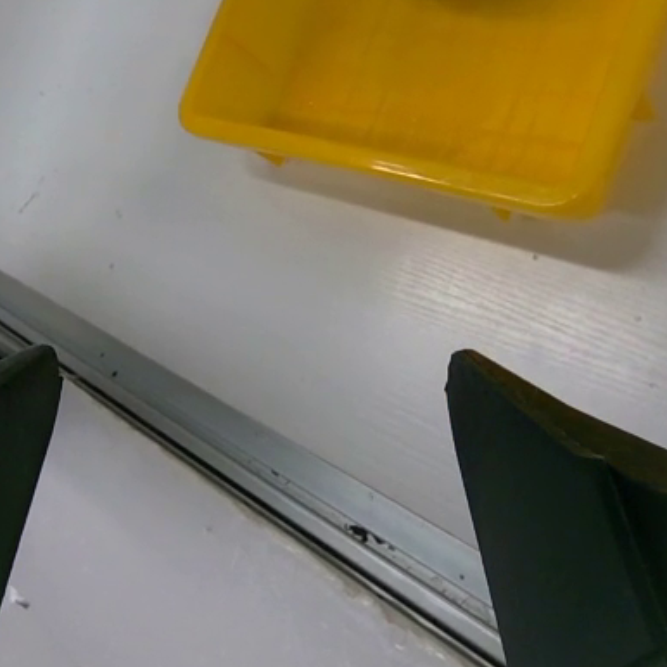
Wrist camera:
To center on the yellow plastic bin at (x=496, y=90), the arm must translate right.
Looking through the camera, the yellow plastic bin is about 35.1 cm away.
